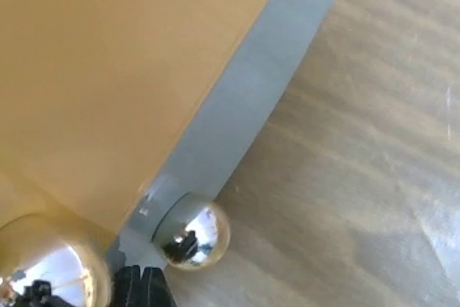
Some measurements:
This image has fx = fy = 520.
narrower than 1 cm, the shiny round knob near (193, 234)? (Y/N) N
